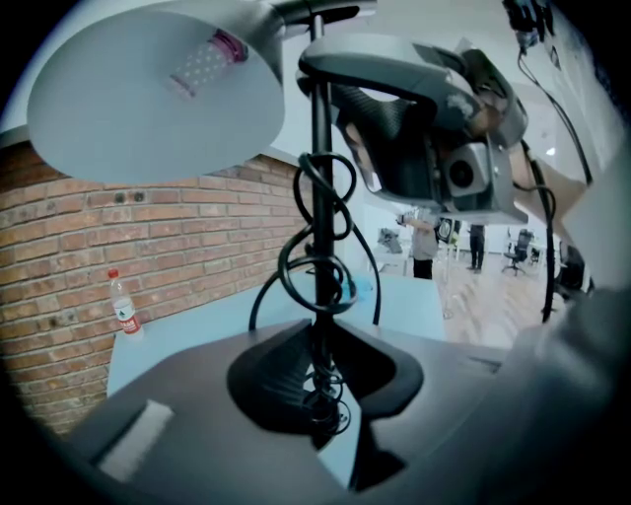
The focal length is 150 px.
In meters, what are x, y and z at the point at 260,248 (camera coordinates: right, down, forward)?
(-0.289, -0.006, 0.738)

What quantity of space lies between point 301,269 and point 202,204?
69.0cm

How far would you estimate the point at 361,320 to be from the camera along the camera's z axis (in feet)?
1.498

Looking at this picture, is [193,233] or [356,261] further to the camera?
[356,261]

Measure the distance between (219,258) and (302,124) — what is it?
0.827m

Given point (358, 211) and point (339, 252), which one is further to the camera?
point (358, 211)

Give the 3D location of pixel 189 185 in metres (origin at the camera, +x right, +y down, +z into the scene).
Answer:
(-0.482, -0.241, 0.437)

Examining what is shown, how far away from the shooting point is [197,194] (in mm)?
468

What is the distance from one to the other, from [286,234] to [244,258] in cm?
29.9

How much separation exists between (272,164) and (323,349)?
0.867 metres

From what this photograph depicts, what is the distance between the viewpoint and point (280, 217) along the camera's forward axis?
0.824 m

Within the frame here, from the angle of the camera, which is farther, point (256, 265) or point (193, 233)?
point (256, 265)

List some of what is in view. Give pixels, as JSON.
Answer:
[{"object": "shade", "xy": [149, 90]}, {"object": "stem", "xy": [317, 287]}]

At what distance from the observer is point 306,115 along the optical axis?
0.705 metres

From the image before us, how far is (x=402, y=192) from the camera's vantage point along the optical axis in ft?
0.313

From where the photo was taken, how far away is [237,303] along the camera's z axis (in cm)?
56.3

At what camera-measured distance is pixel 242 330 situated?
40.5cm

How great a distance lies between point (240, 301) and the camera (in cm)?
57.9
